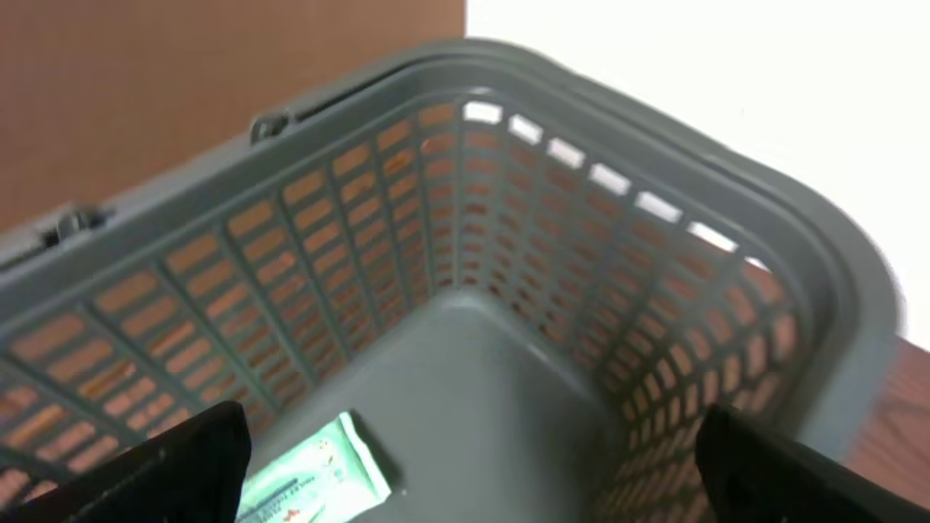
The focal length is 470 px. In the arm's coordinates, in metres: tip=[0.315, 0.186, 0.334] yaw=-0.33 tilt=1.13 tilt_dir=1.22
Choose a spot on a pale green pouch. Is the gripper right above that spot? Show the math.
Pale green pouch: pixel (321, 484)
Where the gripper would land: below the picture
Error right in the picture ≈ -0.095 m
Error up in the picture ≈ 0.056 m
Picture right, in the arm's axes = (cos(yaw), sin(yaw)) = (cos(-0.33), sin(-0.33)) = (0.946, -0.324)
Picture up, in the arm's axes = (-sin(yaw), cos(yaw)) = (0.324, 0.946)
Move = error right × picture right + error up × picture up = -0.095 × (0.946, -0.324) + 0.056 × (0.324, 0.946) = (-0.072, 0.084) m
New position = tip + move = (0.315, 0.186) + (-0.072, 0.084) = (0.243, 0.270) m
Distance to move = √((-0.072)² + 0.084²) = 0.111 m
Lined up (within 0.02 m)? 0.111 ≥ 0.02, so no
